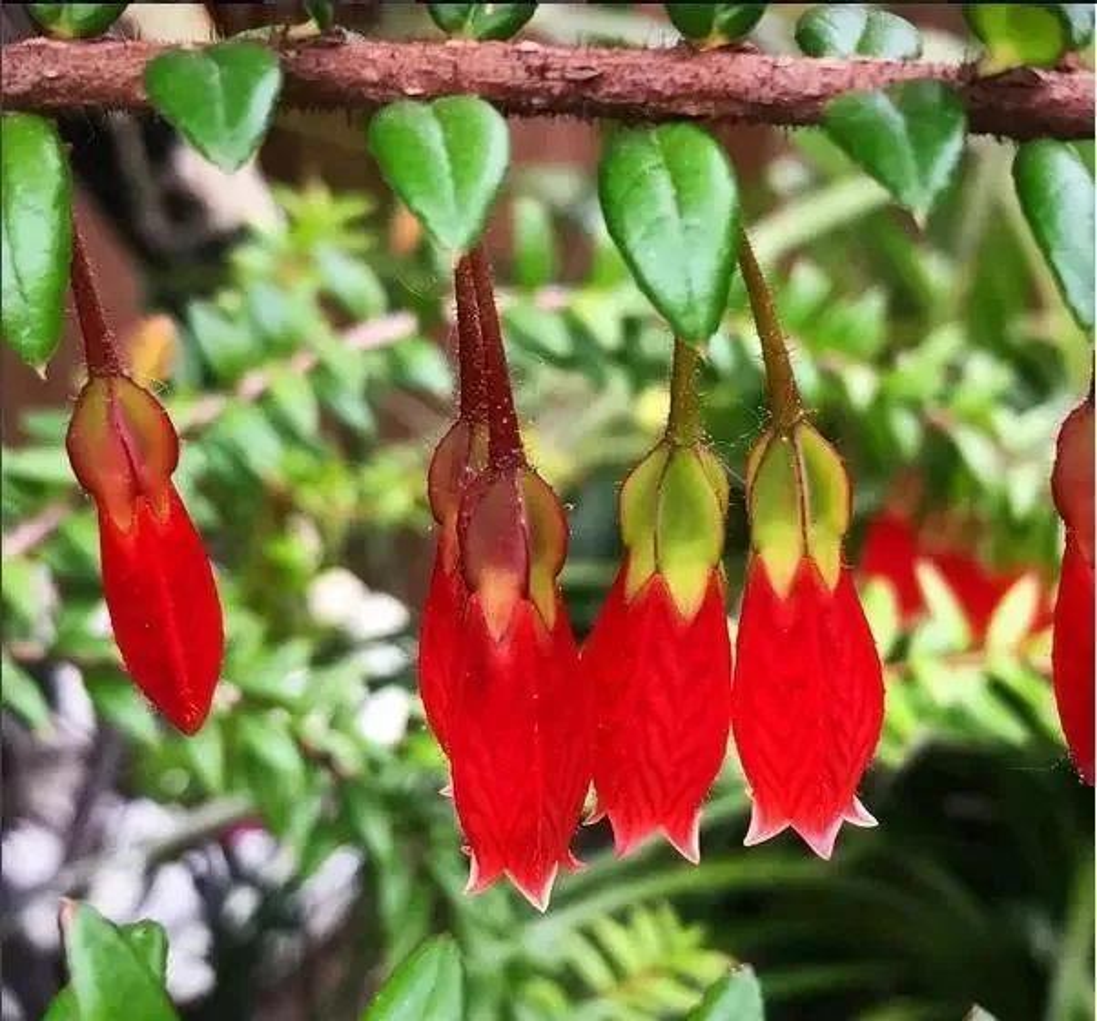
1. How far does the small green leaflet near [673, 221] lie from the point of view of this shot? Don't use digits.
Thirteen centimetres
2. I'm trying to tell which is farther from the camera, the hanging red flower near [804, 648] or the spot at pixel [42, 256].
The hanging red flower near [804, 648]
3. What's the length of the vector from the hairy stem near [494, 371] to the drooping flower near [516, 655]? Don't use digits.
Two centimetres
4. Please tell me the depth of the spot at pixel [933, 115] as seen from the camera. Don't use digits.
Thirteen centimetres
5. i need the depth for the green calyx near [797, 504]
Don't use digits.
Fifteen centimetres
